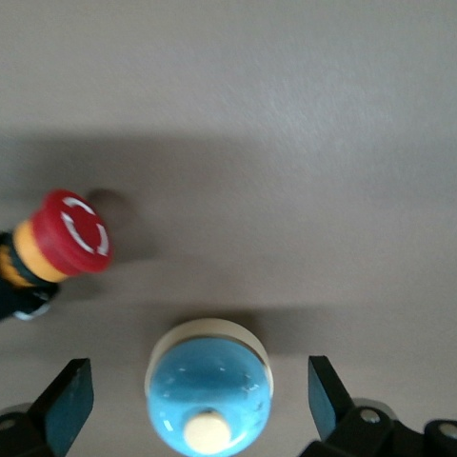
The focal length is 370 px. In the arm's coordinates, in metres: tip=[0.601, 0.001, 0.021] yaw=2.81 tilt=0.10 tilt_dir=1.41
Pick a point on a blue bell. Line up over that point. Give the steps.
Blue bell: pixel (208, 388)
Going straight down, the gripper lands at: (199, 364)
Gap right in the image ≈ 0.004 m
Gap up in the image ≈ -0.005 m
Image right, in the arm's axes = (cos(yaw), sin(yaw)) = (cos(2.81), sin(2.81)) = (-0.946, 0.326)
Image up, in the arm's axes = (-sin(yaw), cos(yaw)) = (-0.326, -0.946)
Move = gap right · image right + gap up · image up = 0.004 · (-0.946, 0.326) + (-0.005) · (-0.326, -0.946) = (-0.002, 0.006) m
Goal = tip + move = (0.601, 0.001) + (-0.002, 0.006) = (0.599, 0.007) m
Distance to move = √((-0.002)² + 0.006²) = 0.006 m
Lined up to begin with (within 0.02 m)? 0.006 < 0.02, so yes
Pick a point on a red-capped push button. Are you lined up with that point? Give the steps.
Red-capped push button: pixel (23, 261)
Going straight down, the gripper lands at: (199, 364)
Gap right in the image ≈ -0.069 m
Gap up in the image ≈ 0.050 m
Image right, in the arm's axes = (cos(yaw), sin(yaw)) = (cos(2.81), sin(2.81)) = (-0.946, 0.326)
Image up, in the arm's axes = (-sin(yaw), cos(yaw)) = (-0.326, -0.946)
Move = gap right · image right + gap up · image up = -0.069 · (-0.946, 0.326) + 0.050 · (-0.326, -0.946) = (0.049, -0.070) m
Goal = tip + move = (0.601, 0.001) + (0.049, -0.070) = (0.650, -0.069) m
Distance to move = √(0.049² + (-0.070)²) = 0.085 m
Lined up (within 0.02 m)? 0.085 ≥ 0.02, so no
